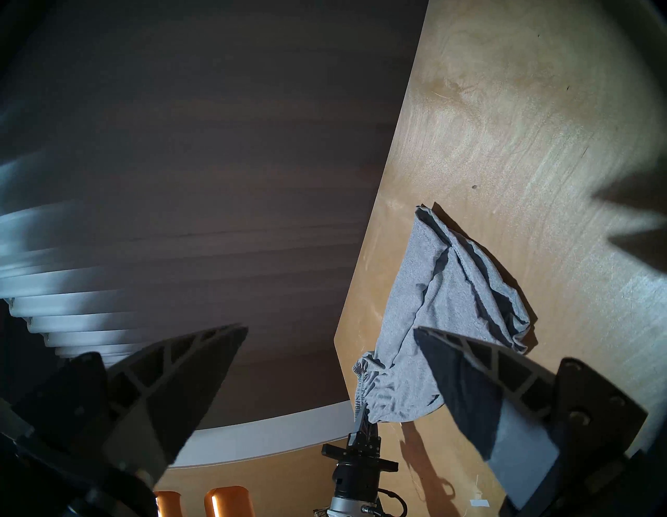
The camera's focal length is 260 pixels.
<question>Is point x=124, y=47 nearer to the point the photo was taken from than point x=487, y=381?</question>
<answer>No.</answer>
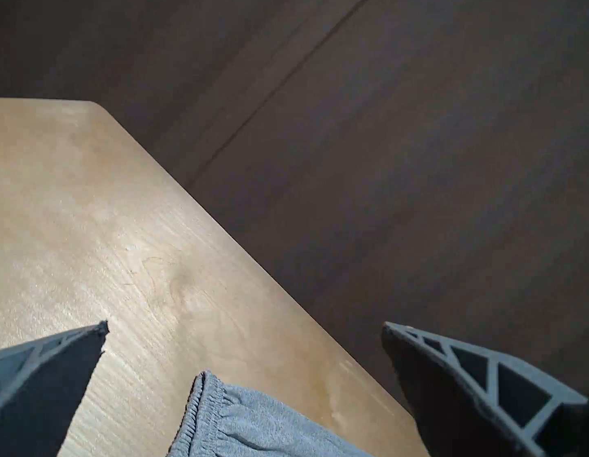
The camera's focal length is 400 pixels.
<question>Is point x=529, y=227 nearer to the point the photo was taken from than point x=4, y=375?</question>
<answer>No.</answer>
